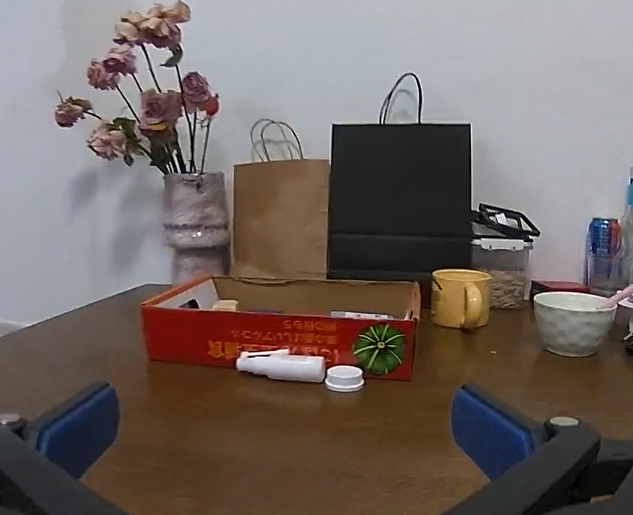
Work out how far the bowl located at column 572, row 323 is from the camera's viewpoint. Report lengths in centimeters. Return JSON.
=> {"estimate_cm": 61.6}
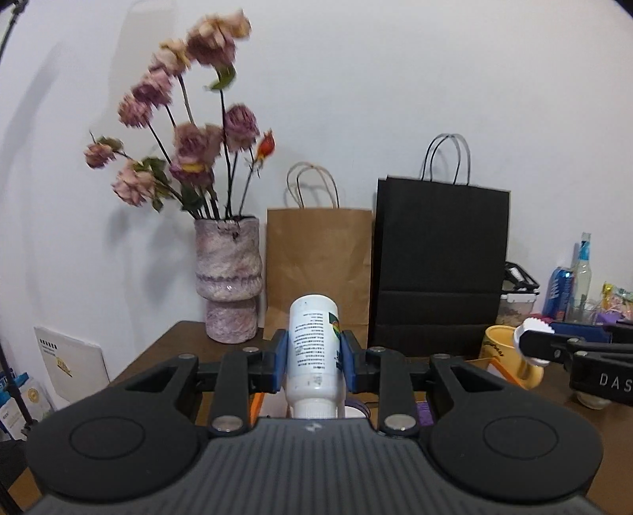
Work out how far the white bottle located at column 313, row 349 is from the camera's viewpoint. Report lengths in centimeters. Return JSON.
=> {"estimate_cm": 13.4}
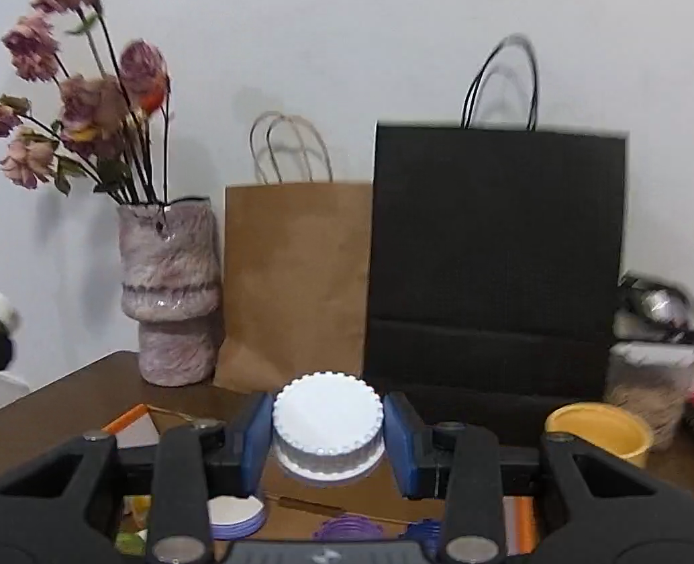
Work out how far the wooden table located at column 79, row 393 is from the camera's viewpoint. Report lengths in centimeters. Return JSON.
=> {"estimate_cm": 58.9}
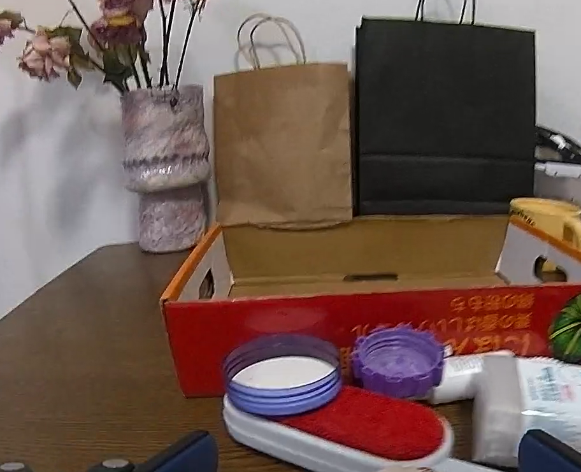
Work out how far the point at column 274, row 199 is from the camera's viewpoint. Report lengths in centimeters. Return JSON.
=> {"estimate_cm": 70.4}
